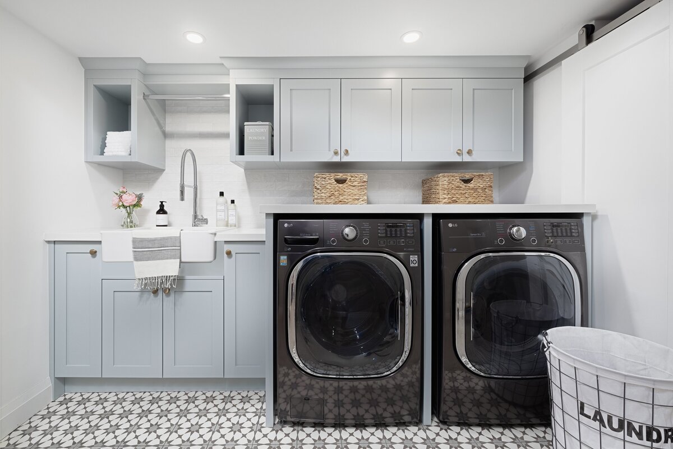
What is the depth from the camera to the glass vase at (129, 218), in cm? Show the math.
Opposite edges: (129, 207), (129, 228)
True size across the line of sight ≈ 15.6 cm
Size in pixels = 228 − 207 = 21 px
Focal length ≈ 300 px
Distance from the camera = focal length × true size ÷ size in pixels = 300 × 15.6 ÷ 21 = 222.9 cm
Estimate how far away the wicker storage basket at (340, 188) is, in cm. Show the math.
Opposite edges: (312, 189), (367, 189)
True size across the line of sight ≈ 35.8 cm
Size in pixels = 367 − 312 = 55 px
Distance from the camera = focal length × true size ÷ size in pixels = 300 × 35.8 ÷ 55 = 195.3 cm
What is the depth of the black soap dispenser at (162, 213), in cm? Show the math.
Opposite edges: (162, 200), (161, 226)
True size across the line of sight ≈ 19.8 cm
Size in pixels = √((162 − 161)² + (226 − 200)²) = 26 px
Distance from the camera = focal length × true size ÷ size in pixels = 300 × 19.8 ÷ 26 = 228.5 cm
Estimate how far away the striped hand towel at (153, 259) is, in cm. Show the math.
Opposite edges: (156, 228), (156, 289)
True size across the line of sight ≈ 34.4 cm
Size in pixels = 289 − 228 = 61 px
Distance from the camera = focal length × true size ÷ size in pixels = 300 × 34.4 ÷ 61 = 169.2 cm
